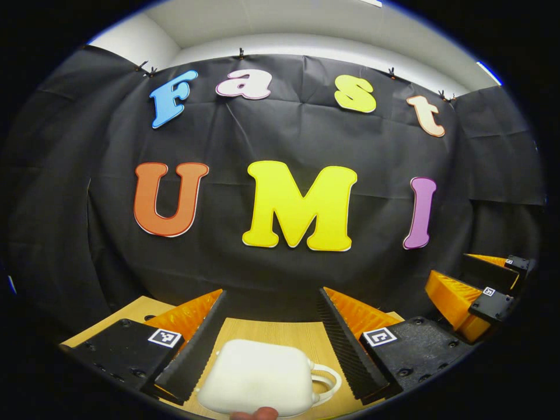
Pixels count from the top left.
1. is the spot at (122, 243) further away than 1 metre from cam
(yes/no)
No.
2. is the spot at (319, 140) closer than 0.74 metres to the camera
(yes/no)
Yes.
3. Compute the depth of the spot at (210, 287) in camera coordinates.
Close to 0.51 metres.
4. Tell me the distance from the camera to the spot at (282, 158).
0.53 metres.
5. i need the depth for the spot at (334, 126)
Roughly 0.55 metres from the viewpoint.
